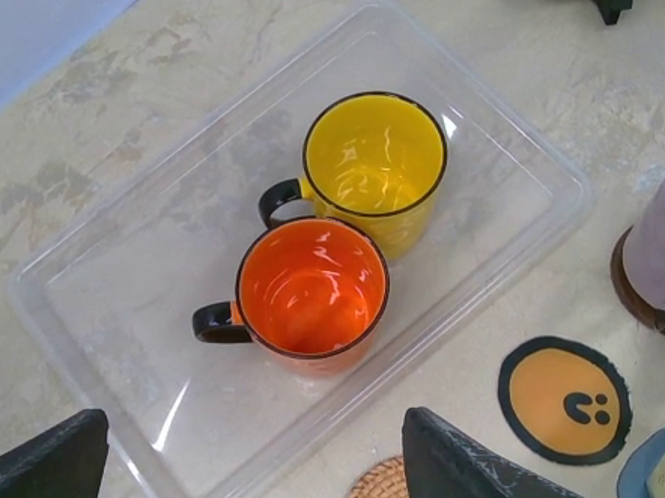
**Would shifting the gripper to the left, as the camera sees it, shrink its sideways misalignment with the yellow cup at (372, 155)?**
no

**Reading the photo as a north-up map, which of the red-orange cup at (312, 291) or the yellow cup at (372, 155) would you reach first when walking in from its southern edge?**
the red-orange cup

**Reading the camera's view from left to right, is the gripper reached before the yellow cup at (372, 155)?**
yes

